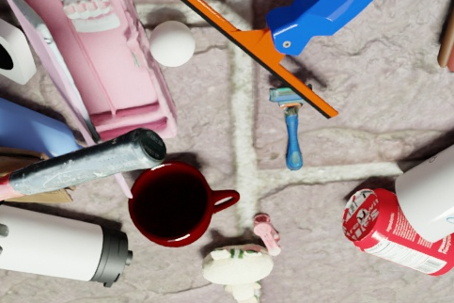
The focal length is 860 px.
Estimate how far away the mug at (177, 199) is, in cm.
92.5
